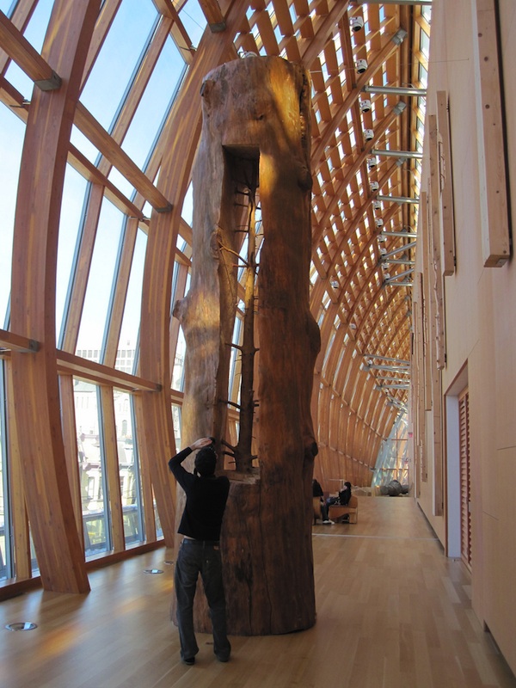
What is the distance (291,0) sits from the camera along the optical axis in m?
12.5

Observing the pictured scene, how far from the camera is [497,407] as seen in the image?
14.8ft

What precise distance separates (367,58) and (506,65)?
44.7ft

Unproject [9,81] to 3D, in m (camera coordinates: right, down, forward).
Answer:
(-2.47, -2.62, 6.65)

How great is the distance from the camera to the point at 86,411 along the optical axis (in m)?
8.99

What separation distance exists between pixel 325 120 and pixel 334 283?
7853 millimetres

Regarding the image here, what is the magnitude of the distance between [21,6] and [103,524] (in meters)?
6.29

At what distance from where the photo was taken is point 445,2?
8.41 meters

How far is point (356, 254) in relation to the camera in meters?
27.6

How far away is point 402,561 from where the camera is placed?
8945 mm

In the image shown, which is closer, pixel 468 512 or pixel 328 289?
pixel 468 512

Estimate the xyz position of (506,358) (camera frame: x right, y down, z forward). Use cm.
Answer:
(151, 9, 405)

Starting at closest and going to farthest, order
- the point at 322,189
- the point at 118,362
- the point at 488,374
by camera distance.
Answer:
the point at 488,374, the point at 118,362, the point at 322,189

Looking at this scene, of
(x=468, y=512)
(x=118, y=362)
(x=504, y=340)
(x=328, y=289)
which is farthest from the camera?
(x=328, y=289)

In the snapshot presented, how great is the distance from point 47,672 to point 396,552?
22.4 ft

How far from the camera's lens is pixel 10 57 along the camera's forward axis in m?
5.98

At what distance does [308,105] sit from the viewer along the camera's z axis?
6160 mm

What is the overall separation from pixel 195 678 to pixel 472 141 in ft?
16.0

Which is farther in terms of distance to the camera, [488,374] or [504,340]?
[488,374]

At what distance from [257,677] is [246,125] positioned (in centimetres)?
422

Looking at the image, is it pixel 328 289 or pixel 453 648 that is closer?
pixel 453 648

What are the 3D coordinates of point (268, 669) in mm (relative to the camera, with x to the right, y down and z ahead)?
(66, 1998, 4098)

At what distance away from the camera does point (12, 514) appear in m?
6.94
